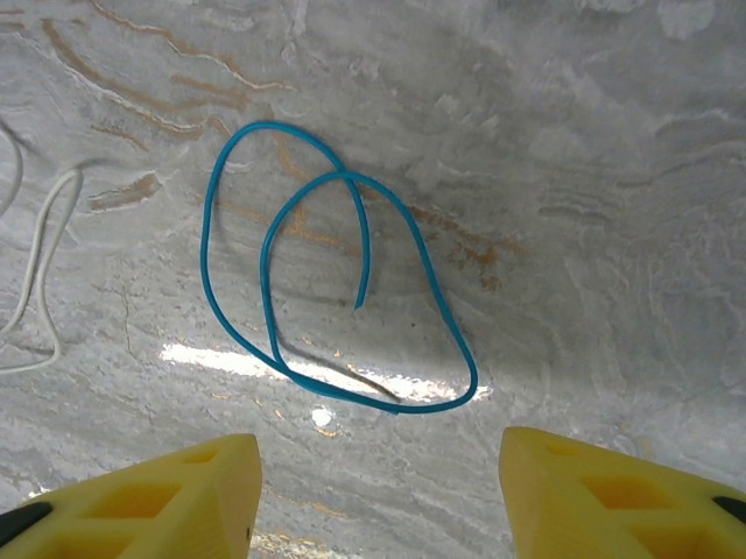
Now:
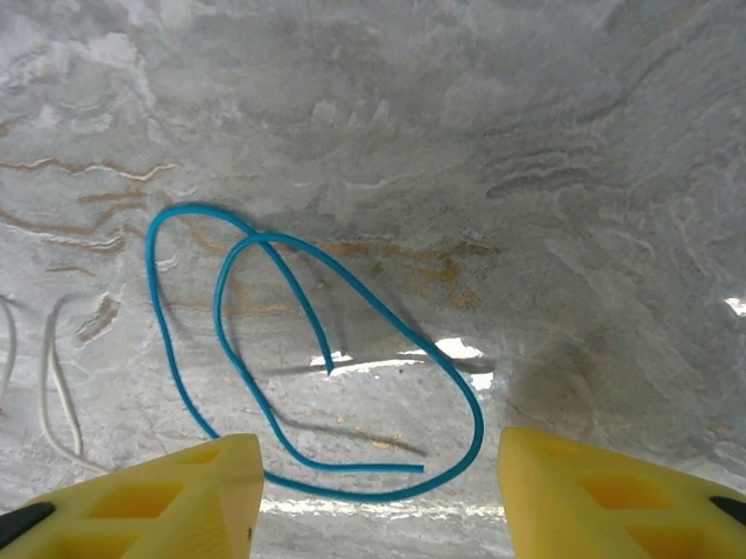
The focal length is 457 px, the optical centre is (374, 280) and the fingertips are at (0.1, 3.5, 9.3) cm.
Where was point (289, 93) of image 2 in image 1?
[426, 78]
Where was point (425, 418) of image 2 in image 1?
[414, 371]
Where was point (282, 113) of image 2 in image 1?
[413, 90]
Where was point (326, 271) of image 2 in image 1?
[390, 224]
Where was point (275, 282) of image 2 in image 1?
[338, 218]
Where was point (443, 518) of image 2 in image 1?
[389, 462]
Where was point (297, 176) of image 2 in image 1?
[401, 141]
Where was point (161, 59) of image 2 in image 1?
[328, 3]
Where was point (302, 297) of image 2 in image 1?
[366, 239]
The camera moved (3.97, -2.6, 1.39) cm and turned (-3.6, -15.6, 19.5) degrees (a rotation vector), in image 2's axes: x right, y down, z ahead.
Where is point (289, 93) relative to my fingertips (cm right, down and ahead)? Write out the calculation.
Match in image 1: (426, 78)
Lens distortion: small
With the camera's turn undone = (426, 78) rotated by (3.6, 15.6, -19.5) degrees = (476, 3)
Shift in x = 476 - 289 = 187 px
Pixels from centre = 476 - 374 = 102 px
Depth = (focal length · move right - pixels from centre · move ahead) / shift = (457 · 3.97 - 102 · 1.39) / 187 = (1814.29 - 141.78) / 187 = 1672.51 / 187 = 8.9 cm
Right of the camera = (x - centre x) · depth / focal length = (289 - 374) · 8.9 / 457 = -1.7 cm
Down from the camera = (y - centre y) · depth / focal length = (93 - 280) · 8.9 / 457 = -3.6 cm
From the fingertips = (right, down, depth) - fingertips = (-1.7, -3.6, 8.9) - (0.1, 3.5, 9.3) = (-1.8, -7.1, -0.4) cm
Between the fingers? no
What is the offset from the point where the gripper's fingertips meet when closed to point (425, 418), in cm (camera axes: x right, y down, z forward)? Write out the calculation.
Match in image 1: (414, 371)
Lens distortion: small
With the camera's turn undone = (414, 371) rotated by (3.6, 15.6, -19.5) degrees = (568, 306)
Shift in x = 568 - 425 = 143 px
Pixels from centre = 568 - 374 = 194 px
Depth = (focal length · move right - pixels from centre · move ahead) / shift = (457 · 3.97 - 194 · 1.39) / 143 = (1814.29 - 269.66) / 143 = 1544.63 / 143 = 10.8 cm
Right of the camera = (x - centre x) · depth / focal length = (425 - 374) · 10.8 / 457 = 1.2 cm
Down from the camera = (y - centre y) · depth / focal length = (418 - 280) · 10.8 / 457 = 3.3 cm
From the fingertips = (right, down, depth) - fingertips = (1.2, 3.3, 10.8) - (0.1, 3.5, 9.3) = (1.1, -0.2, 1.5) cm
Between the fingers? maybe
